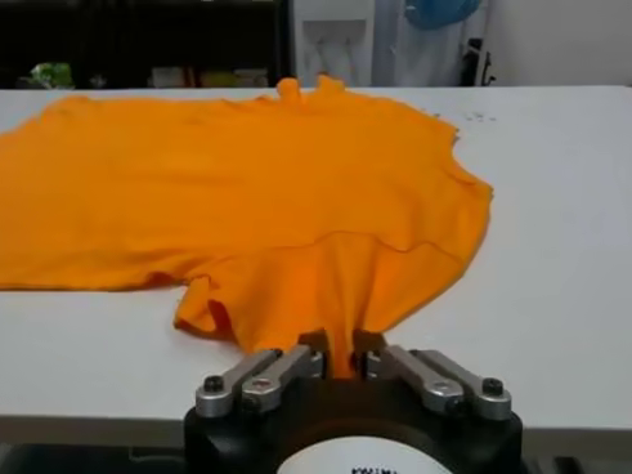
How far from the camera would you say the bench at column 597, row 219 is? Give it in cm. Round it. 33
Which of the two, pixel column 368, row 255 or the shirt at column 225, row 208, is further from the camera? shirt at column 225, row 208
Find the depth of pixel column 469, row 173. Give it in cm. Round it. 40
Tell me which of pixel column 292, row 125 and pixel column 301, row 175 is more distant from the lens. pixel column 292, row 125
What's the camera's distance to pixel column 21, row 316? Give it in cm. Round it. 25
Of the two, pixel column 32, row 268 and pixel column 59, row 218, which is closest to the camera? pixel column 32, row 268
